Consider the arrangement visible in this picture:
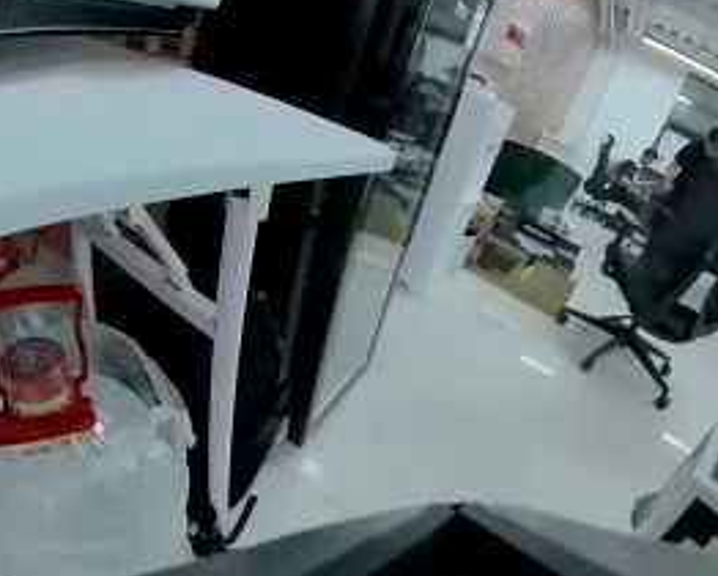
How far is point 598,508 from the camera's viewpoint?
3.100 ft

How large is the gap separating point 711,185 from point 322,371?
4.486 feet

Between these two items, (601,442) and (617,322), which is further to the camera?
(617,322)

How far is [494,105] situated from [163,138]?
1357 mm

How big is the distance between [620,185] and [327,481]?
4686 millimetres

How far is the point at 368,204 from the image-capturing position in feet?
2.270

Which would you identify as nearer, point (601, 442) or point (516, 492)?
point (516, 492)

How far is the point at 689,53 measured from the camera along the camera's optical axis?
338.7 centimetres

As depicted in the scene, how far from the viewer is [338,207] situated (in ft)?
2.253

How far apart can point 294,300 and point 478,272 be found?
1471 mm

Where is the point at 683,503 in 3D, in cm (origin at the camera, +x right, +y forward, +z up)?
(12.7, 12.1, -8.8)

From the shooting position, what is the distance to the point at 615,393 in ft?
4.787

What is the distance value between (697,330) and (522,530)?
1.750 meters

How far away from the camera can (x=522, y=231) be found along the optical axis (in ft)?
6.254

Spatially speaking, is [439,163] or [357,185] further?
[439,163]

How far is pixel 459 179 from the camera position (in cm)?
145.1

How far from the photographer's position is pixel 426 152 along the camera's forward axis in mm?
832

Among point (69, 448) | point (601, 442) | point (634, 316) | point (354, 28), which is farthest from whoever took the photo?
point (634, 316)

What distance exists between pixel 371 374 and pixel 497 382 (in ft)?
1.518

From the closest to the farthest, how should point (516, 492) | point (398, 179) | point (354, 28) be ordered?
point (354, 28) → point (398, 179) → point (516, 492)

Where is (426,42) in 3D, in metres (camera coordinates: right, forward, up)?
(0.091, 0.581, 0.378)

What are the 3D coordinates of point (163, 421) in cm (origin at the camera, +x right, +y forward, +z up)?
(-20.9, 41.7, -13.6)

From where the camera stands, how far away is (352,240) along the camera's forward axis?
0.701m
